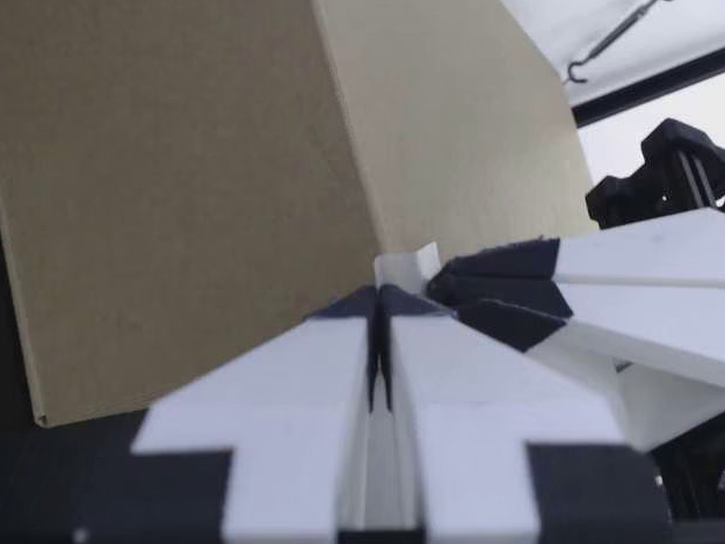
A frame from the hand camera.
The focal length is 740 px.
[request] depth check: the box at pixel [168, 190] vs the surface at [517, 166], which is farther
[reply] the surface at [517, 166]
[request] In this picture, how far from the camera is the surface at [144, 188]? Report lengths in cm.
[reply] 20.5 cm
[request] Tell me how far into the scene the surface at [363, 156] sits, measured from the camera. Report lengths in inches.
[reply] 7.0 in
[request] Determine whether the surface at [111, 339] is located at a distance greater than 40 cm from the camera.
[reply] no
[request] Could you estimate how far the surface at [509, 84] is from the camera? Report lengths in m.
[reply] 0.355 m
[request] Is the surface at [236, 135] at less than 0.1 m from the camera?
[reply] no
